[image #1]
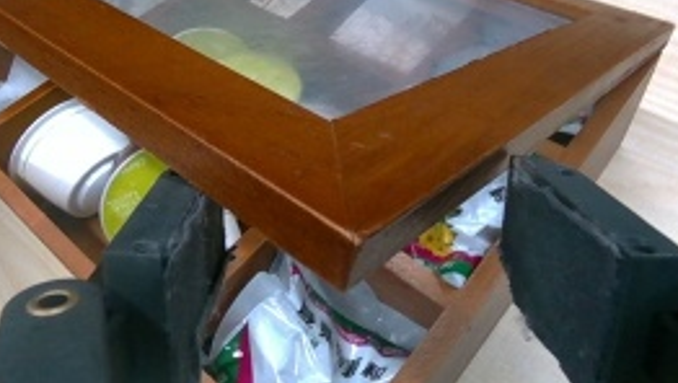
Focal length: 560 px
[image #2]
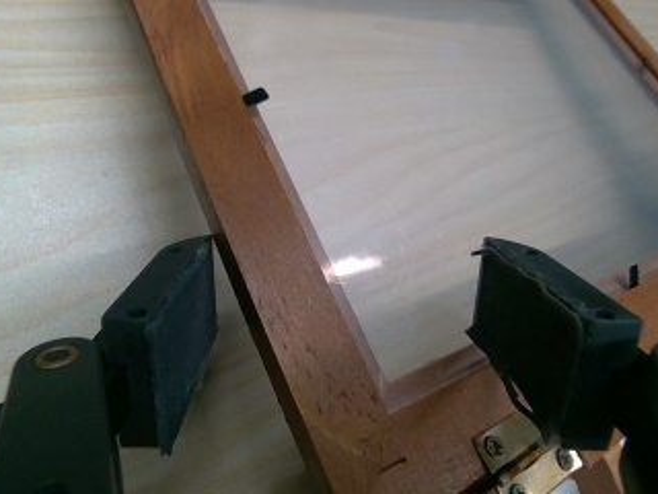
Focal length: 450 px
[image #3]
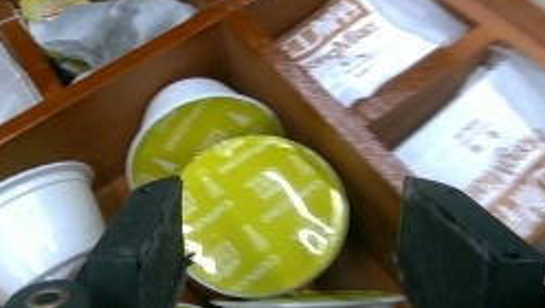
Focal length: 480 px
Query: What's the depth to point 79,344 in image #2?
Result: It's roughly 6.5 cm from the lens.
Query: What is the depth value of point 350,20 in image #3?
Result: It's about 18.2 cm away.
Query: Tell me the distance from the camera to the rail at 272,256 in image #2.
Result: 8.7 cm or so.
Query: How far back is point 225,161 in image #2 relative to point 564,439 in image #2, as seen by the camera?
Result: 2.0 cm.
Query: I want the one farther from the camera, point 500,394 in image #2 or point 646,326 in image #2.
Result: Point 646,326 in image #2 sits farther back.
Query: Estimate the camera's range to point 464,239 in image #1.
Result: 17.8 cm.
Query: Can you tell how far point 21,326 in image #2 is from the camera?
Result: I'd say 9.9 cm.
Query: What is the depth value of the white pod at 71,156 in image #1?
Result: Approximately 22.1 cm.
